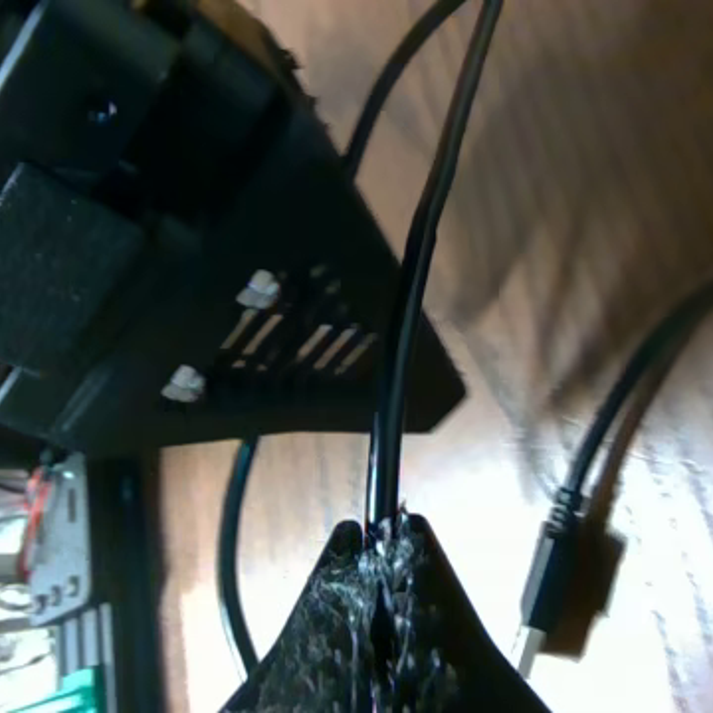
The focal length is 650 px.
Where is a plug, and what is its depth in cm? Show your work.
Pixel: (577, 557)
Edges: (527, 577), (607, 601)
Span in pixels = √((607 - 527)² + (601 - 577)²) = 84 px
Actual span ≈ 1.8 cm
Depth = focal length · actual span / span in pixels = 650 · 1.8 / 84 = 13.9 cm
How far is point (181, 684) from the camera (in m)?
0.260
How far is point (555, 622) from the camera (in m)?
0.148
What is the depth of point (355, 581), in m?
0.073
